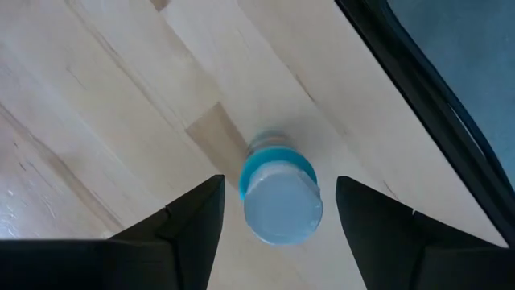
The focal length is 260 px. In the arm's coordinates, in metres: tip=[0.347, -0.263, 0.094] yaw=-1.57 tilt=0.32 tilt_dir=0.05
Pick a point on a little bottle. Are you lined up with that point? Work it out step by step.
Little bottle: pixel (278, 192)
Going straight down, the gripper lands at: (283, 192)
Offset right in the image ≈ -0.003 m
Offset up in the image ≈ 0.004 m
Image right, in the arm's axes = (cos(yaw), sin(yaw)) = (cos(-1.57), sin(-1.57)) = (0.001, -1.000)
Image up, in the arm's axes = (-sin(yaw), cos(yaw)) = (1.000, 0.001)
Move = offset right × image right + offset up × image up = -0.003 × (0.001, -1.000) + 0.004 × (1.000, 0.001) = (0.004, 0.003) m
New position = tip + move = (0.347, -0.263) + (0.004, 0.003) = (0.351, -0.260) m
Length of the move = √(0.004² + 0.003²) = 0.005 m
Lined up (within 0.02 m)? 0.005 < 0.02, so yes
